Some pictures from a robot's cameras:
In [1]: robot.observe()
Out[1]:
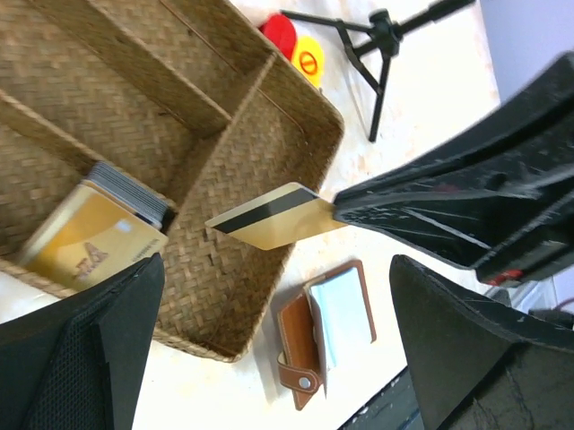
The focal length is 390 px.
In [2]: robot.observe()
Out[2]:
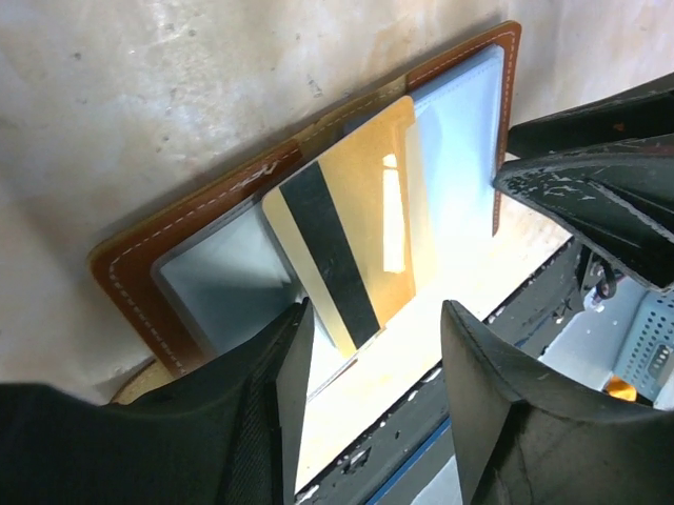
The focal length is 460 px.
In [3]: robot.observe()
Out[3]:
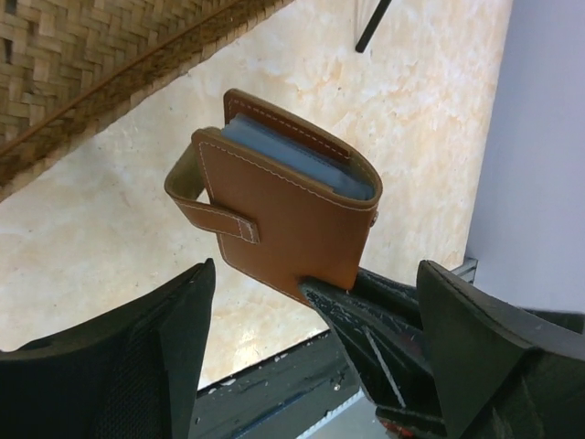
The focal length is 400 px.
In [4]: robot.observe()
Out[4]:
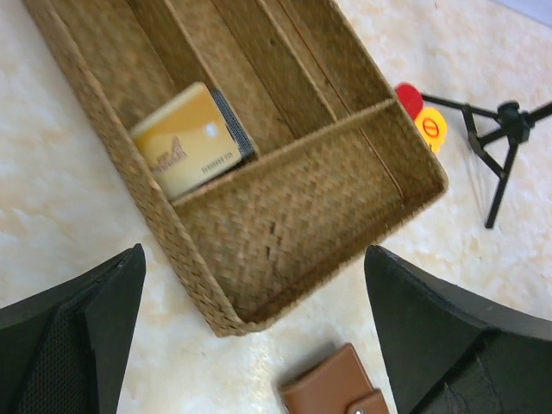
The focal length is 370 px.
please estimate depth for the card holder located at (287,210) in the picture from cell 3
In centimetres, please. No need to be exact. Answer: Approximately 16 cm
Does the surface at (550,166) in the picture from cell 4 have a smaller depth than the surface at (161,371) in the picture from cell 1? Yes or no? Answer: No
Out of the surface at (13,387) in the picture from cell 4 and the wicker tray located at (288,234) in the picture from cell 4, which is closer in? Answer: The surface at (13,387) in the picture from cell 4
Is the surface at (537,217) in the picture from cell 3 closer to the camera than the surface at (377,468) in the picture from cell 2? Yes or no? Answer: No
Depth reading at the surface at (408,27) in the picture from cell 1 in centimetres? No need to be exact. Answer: Approximately 42 cm
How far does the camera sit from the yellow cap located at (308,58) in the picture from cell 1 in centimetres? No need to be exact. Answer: Approximately 40 cm
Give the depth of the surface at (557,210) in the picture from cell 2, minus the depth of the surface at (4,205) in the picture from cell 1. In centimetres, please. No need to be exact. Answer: -8 cm
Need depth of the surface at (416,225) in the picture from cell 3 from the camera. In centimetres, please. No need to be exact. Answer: Approximately 55 cm
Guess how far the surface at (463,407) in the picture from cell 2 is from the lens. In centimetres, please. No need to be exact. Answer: Approximately 10 cm
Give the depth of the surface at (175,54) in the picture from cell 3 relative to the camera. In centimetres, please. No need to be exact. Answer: Approximately 23 cm
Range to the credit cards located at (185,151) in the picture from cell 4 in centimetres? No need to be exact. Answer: Approximately 26 cm
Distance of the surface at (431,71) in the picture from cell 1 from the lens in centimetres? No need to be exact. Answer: Approximately 60 cm
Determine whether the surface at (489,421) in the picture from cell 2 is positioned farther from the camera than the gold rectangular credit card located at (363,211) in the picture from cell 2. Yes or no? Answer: No
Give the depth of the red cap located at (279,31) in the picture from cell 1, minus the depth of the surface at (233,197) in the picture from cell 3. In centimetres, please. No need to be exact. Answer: 21 cm
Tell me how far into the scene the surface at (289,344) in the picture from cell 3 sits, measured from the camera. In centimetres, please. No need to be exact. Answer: Approximately 41 cm
